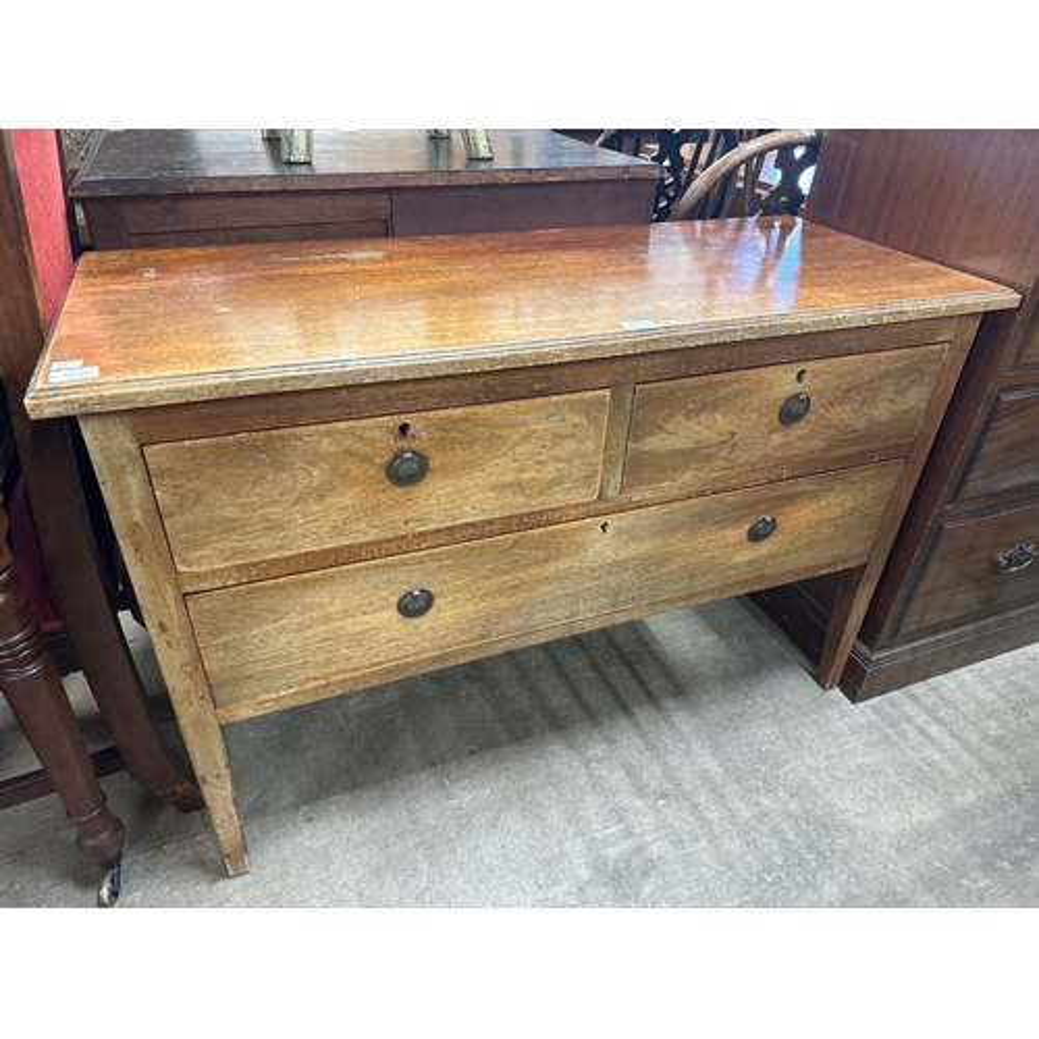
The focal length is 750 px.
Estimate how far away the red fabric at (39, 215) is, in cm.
102.1
